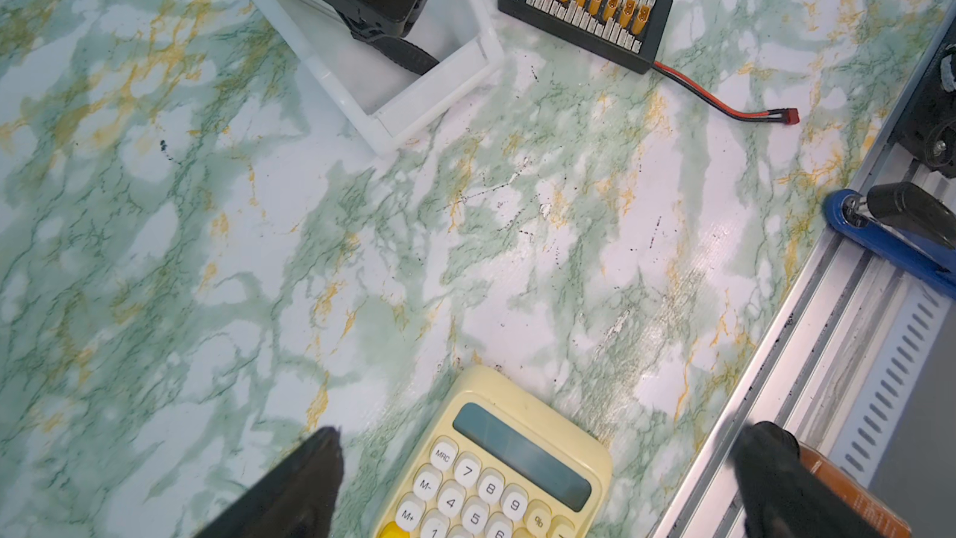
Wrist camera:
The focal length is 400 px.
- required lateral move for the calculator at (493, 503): left
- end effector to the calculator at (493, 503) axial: 99 mm
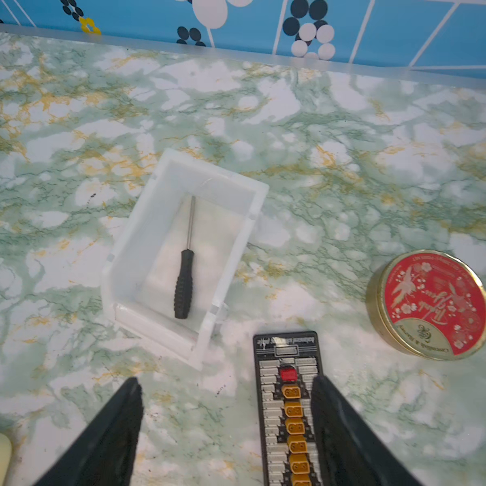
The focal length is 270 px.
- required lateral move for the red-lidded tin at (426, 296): right
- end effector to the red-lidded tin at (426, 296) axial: 147 mm
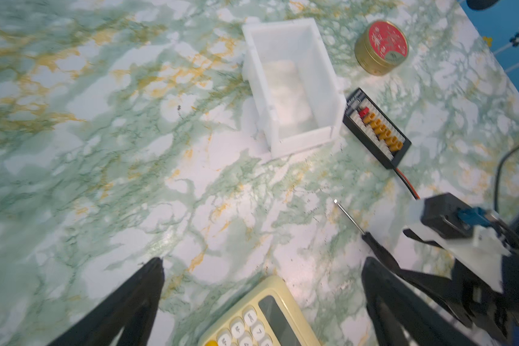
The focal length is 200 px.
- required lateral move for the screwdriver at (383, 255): right
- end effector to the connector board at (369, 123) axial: 297 mm
